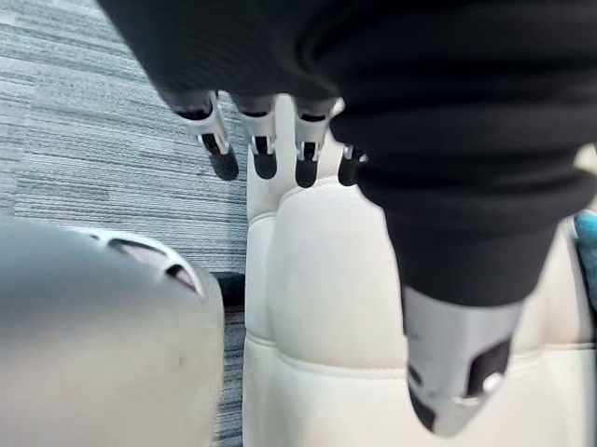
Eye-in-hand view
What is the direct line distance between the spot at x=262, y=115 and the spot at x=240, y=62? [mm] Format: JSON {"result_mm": 72}
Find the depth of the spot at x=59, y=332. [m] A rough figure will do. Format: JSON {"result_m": 0.13}
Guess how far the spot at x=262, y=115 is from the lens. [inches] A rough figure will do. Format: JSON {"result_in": 5}
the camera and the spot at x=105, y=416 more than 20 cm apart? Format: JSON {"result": false}
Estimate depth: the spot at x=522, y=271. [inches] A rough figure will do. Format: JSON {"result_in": 2}
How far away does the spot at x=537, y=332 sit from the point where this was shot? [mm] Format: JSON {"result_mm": 330}
